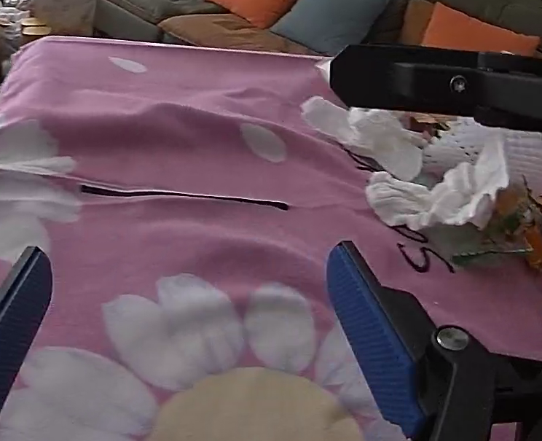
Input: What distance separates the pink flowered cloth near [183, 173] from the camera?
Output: The z-distance from the camera to the pink flowered cloth near [183, 173] is 25.5 cm.
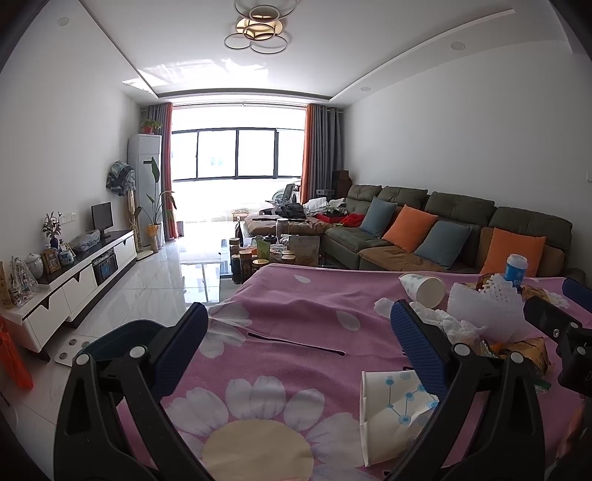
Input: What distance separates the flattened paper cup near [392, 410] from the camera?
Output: The z-distance from the camera to the flattened paper cup near [392, 410] is 11.9 cm.
